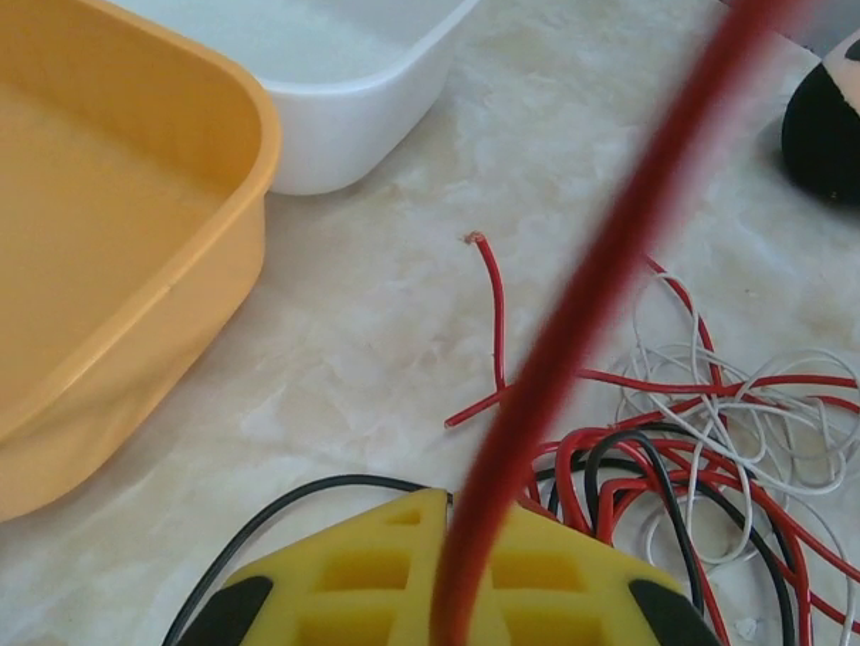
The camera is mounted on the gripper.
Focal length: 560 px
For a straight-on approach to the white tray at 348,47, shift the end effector 5.8 cm to the left and 7.0 cm up.
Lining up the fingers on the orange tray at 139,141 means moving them 12.5 cm to the left and 3.7 cm up.
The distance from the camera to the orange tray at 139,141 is 22.3 cm.
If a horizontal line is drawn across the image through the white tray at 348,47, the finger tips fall below it.
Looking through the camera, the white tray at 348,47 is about 31.5 cm away.
